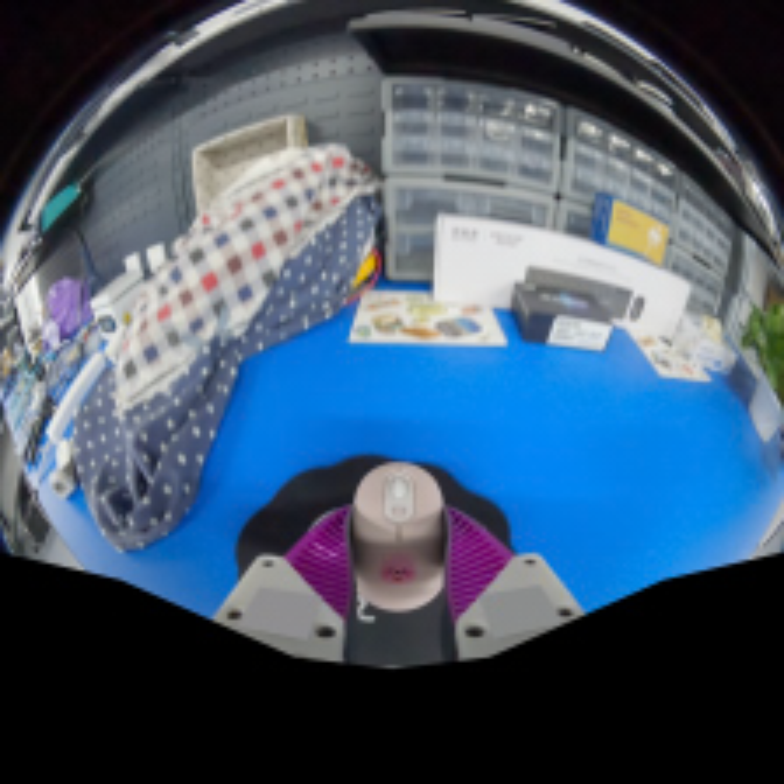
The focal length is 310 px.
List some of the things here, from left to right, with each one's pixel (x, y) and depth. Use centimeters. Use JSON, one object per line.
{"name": "navy polka dot cloth", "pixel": [138, 470], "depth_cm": 20.6}
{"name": "checkered cloth", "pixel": [232, 257], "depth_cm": 30.4}
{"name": "black mouse pad", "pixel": [309, 495], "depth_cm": 23.7}
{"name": "purple object", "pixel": [320, 558], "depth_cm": 10.0}
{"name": "sticker sheet", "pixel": [383, 316], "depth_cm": 44.7}
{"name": "clear plastic drawer cabinet", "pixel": [411, 208], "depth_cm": 43.0}
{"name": "white cardboard box", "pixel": [474, 260], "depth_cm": 41.8}
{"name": "purple object", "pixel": [477, 558], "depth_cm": 9.8}
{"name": "small black box", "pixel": [558, 316], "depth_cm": 36.3}

